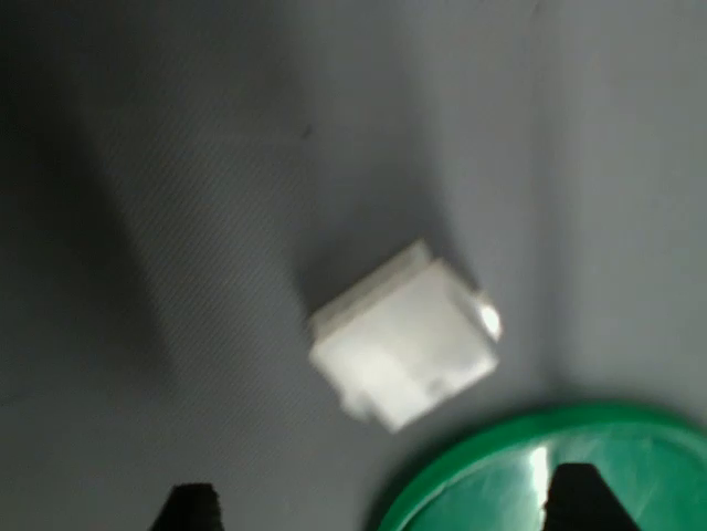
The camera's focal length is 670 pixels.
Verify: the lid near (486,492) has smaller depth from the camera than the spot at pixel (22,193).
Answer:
no
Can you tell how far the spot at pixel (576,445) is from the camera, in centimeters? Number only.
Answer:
14.2
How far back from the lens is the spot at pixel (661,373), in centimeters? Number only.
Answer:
14.2
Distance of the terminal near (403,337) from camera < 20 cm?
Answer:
yes
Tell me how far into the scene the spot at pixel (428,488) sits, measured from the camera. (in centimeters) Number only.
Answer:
14.3
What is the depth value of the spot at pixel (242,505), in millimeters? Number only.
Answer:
145
